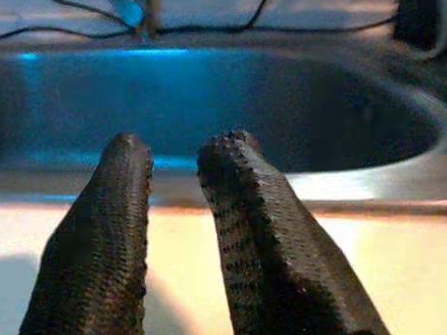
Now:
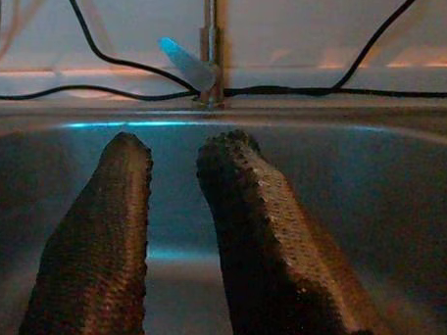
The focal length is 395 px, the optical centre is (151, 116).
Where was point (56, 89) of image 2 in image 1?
[19, 31]
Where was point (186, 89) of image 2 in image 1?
[125, 28]
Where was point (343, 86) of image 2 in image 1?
[253, 25]
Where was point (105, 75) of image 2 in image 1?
[58, 18]
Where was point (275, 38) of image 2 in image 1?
out of view
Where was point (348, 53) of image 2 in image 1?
out of view
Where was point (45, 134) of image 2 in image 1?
[5, 62]
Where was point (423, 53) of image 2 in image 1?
out of view
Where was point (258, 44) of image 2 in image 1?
out of view
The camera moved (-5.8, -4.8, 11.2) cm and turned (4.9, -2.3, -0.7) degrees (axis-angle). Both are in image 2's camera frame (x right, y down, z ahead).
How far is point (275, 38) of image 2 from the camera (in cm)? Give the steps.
Match in image 1: out of view, so can't triangulate
Depth ≈ 46.2 cm
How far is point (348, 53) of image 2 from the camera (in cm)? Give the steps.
Match in image 1: out of view, so can't triangulate
Depth ≈ 45.2 cm
